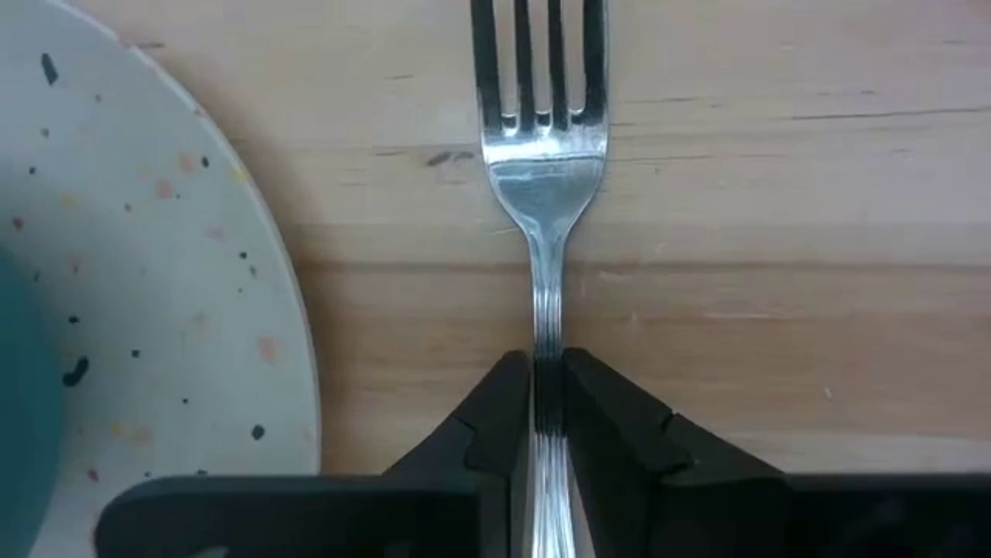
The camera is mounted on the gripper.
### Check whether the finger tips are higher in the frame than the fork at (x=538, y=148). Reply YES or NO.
NO.

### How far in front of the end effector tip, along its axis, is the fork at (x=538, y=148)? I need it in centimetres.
The approach depth from the fingertips to the fork at (x=538, y=148) is about 0.6 centimetres.

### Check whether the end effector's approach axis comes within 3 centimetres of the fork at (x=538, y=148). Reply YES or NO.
NO

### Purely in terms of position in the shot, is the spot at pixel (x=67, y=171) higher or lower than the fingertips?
The spot at pixel (x=67, y=171) is higher in the shot.

